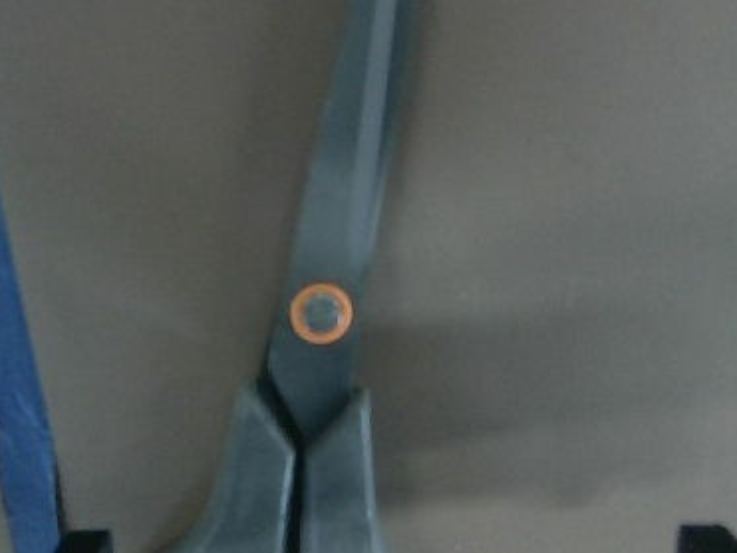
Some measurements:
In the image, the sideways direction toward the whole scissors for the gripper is left.
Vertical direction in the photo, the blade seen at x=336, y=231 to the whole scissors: down.
